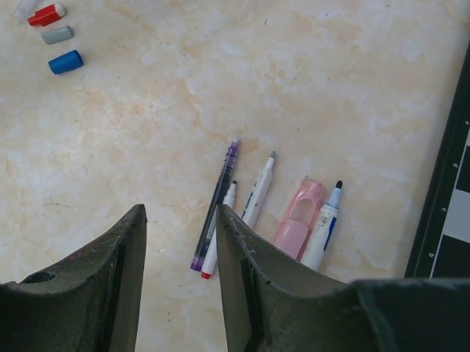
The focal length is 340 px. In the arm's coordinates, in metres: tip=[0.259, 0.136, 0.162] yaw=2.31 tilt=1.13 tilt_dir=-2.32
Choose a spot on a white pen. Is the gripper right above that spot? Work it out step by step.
White pen: pixel (207, 264)
Where the gripper would land: (211, 233)
Offset right in the image ≈ -0.002 m
Offset up in the image ≈ -0.026 m
Image right, in the arm's axes = (cos(yaw), sin(yaw)) = (cos(2.31), sin(2.31)) = (-0.674, 0.739)
Image up, in the arm's axes = (-sin(yaw), cos(yaw)) = (-0.739, -0.674)
Move = offset right * image right + offset up * image up = -0.002 * (-0.674, 0.739) + (-0.026) * (-0.739, -0.674) = (0.021, 0.016) m
Goal = tip + move = (0.259, 0.136) + (0.021, 0.016) = (0.280, 0.152) m
Length of the move = sqrt(0.021^2 + 0.016^2) = 0.026 m
Lined up (within 0.02 m)? 0.026 >= 0.02, so no
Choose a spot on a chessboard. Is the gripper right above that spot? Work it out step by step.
Chessboard: pixel (468, 242)
Where the gripper would land: (211, 233)
Offset right in the image ≈ 0.187 m
Offset up in the image ≈ -0.010 m
Image right, in the arm's axes = (cos(yaw), sin(yaw)) = (cos(2.31), sin(2.31)) = (-0.674, 0.739)
Image up, in the arm's axes = (-sin(yaw), cos(yaw)) = (-0.739, -0.674)
Move = offset right * image right + offset up * image up = 0.187 * (-0.674, 0.739) + (-0.010) * (-0.739, -0.674) = (-0.119, 0.145) m
Goal = tip + move = (0.259, 0.136) + (-0.119, 0.145) = (0.140, 0.281) m
Length of the move = sqrt((-0.119)^2 + 0.145^2) = 0.188 m
Lined up (within 0.02 m)? 0.188 >= 0.02, so no
